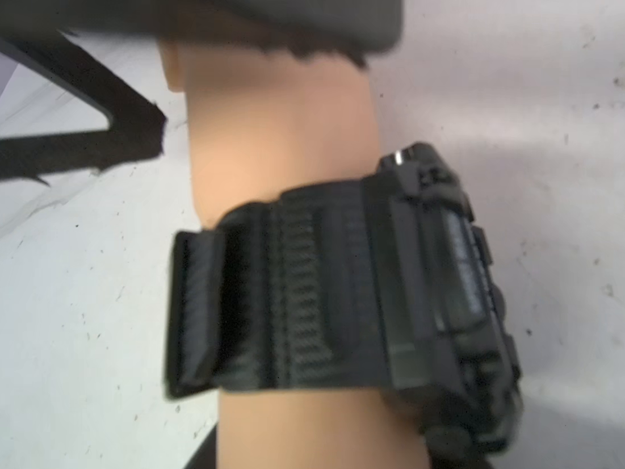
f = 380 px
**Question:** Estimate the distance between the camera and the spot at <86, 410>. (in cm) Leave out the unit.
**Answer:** 18.1

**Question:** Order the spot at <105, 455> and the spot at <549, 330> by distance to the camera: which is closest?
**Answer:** spot at <549, 330>

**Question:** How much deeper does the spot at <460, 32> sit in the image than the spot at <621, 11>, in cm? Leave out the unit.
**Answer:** 2.8

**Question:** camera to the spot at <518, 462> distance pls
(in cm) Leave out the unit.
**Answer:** 9.0

